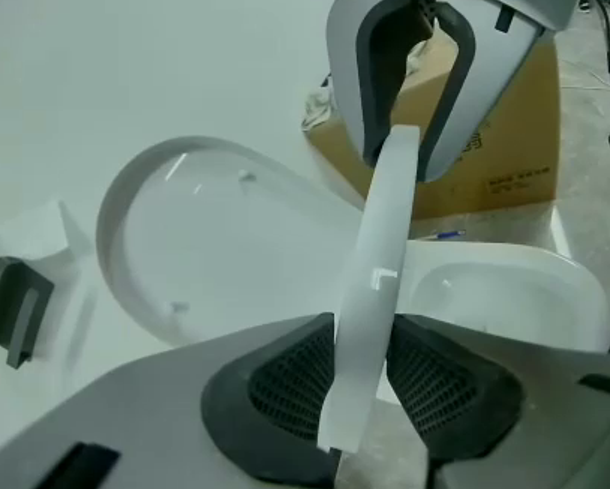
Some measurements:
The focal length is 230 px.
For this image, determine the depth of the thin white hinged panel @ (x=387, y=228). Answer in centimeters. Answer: 10.5
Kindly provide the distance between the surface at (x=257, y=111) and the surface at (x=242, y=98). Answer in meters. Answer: 0.063
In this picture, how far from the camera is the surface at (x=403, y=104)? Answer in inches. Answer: 20.1
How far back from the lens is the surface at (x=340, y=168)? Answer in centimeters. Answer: 87.6
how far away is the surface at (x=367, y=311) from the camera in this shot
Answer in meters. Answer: 0.098
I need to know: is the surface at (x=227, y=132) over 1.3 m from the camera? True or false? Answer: false
